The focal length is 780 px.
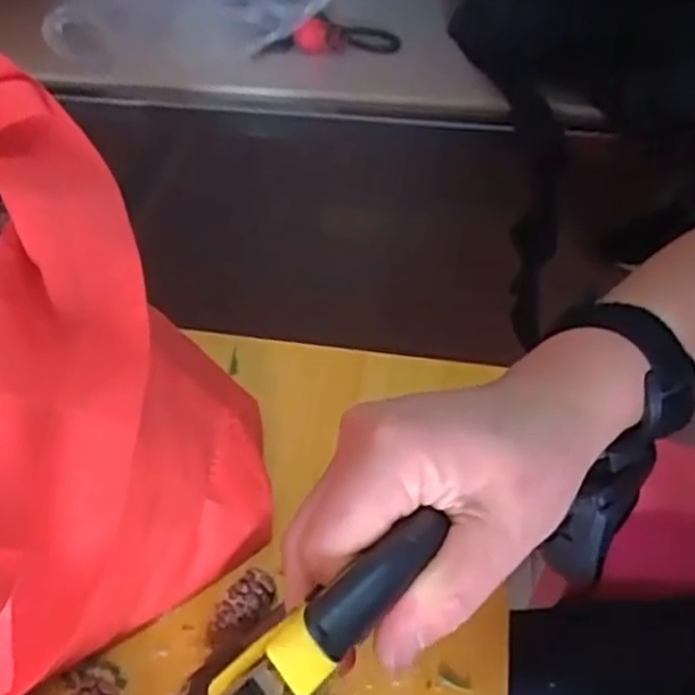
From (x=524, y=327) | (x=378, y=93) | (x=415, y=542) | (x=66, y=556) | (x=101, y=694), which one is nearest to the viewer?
(x=415, y=542)

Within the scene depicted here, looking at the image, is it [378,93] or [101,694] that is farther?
[378,93]

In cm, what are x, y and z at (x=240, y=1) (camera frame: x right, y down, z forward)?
(-9.1, -29.7, 65.9)

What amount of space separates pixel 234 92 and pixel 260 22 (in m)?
0.061

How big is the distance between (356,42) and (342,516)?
22.36 inches

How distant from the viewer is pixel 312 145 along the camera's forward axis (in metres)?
0.661

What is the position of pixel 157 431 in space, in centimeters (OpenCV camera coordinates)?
(-9.0, 4.0, 37.1)

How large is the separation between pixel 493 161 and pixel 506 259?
0.628ft

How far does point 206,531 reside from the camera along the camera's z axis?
38.3 centimetres

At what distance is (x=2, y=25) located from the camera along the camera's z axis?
94.2 centimetres

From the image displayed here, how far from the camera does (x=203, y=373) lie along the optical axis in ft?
1.354

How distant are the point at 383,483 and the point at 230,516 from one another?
0.191 metres

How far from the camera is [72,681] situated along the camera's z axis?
0.367 meters

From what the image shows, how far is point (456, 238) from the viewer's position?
799 mm

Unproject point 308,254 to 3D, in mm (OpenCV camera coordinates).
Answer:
(-43, -103, 857)

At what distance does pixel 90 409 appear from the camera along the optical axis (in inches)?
11.94

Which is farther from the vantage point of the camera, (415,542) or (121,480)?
(121,480)

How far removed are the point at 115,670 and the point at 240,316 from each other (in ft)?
2.063

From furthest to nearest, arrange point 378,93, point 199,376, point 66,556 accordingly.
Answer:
point 378,93 → point 199,376 → point 66,556

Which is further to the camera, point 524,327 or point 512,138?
point 524,327

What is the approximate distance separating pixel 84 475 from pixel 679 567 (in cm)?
34.3

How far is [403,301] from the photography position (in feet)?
3.017

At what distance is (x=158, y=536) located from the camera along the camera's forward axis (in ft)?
1.169
